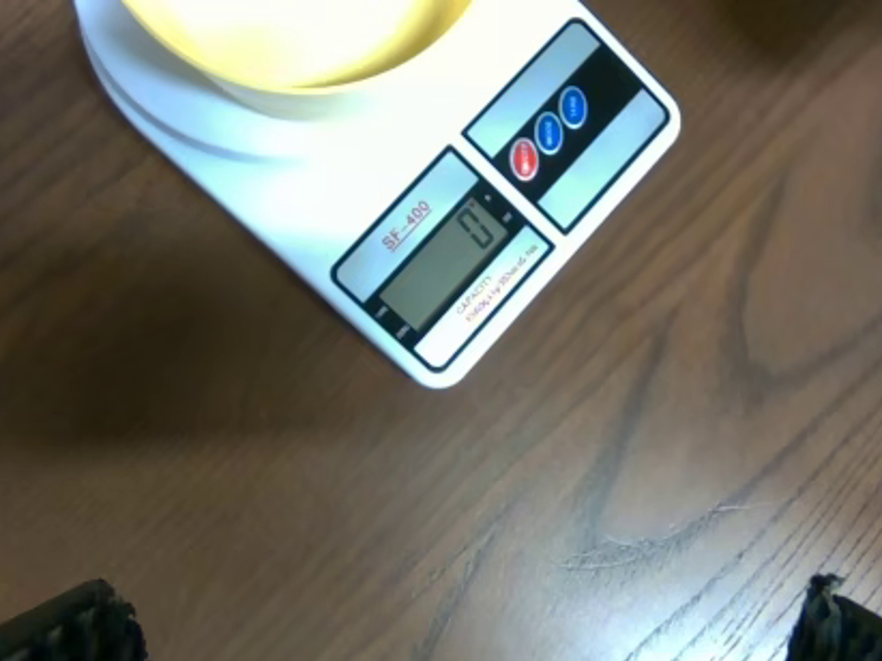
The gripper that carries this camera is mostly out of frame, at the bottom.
- need to line the fingers up with the scale at pixel (428, 200), which way, left or right?
- left
- Which way, up or down in the wrist camera picture, should the jaws move so they point straight at the scale at pixel (428, 200)?
- up
- Question for the scene: gripper goes 50 centimeters ahead in its facing direction — is the scale at pixel (428, 200) still beyond it?
- no
